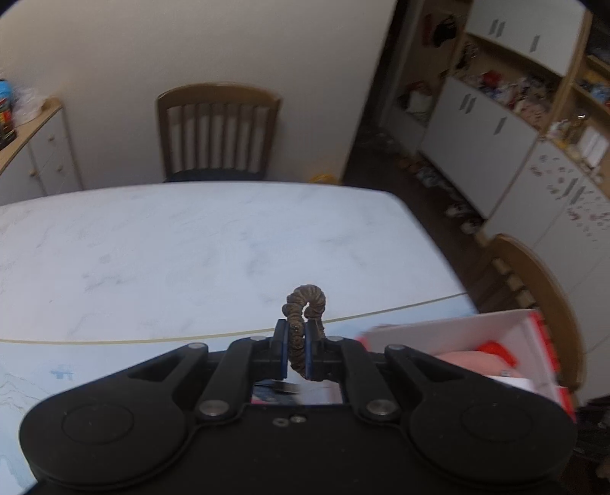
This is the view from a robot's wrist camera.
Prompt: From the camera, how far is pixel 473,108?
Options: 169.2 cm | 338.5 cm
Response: 169.2 cm

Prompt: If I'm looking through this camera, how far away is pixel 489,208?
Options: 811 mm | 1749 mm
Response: 1749 mm

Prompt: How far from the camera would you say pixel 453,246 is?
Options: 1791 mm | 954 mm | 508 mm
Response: 1791 mm

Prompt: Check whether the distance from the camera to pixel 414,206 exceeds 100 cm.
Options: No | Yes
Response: Yes

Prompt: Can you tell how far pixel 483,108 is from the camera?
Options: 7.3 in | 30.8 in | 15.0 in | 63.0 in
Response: 63.0 in

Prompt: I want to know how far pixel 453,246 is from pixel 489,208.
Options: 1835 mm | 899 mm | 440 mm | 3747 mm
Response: 440 mm

